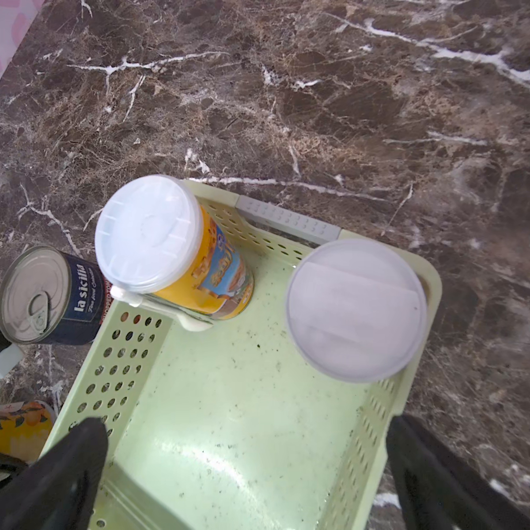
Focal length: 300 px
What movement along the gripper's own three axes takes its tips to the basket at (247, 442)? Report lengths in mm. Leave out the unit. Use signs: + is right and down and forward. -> (3, 155, 104)
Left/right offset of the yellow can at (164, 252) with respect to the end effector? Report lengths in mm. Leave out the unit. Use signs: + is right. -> -43
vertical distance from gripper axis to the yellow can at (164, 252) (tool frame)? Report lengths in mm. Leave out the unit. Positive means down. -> -22
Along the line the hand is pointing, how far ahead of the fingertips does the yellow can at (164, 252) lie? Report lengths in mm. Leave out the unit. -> 84
